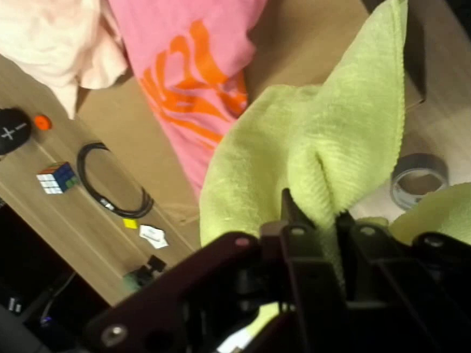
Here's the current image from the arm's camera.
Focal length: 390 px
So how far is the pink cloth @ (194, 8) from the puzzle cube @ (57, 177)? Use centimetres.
76.9 cm
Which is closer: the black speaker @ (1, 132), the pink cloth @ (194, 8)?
The pink cloth
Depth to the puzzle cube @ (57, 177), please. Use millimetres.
973 mm
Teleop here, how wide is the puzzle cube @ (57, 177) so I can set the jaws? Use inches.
3.4 in
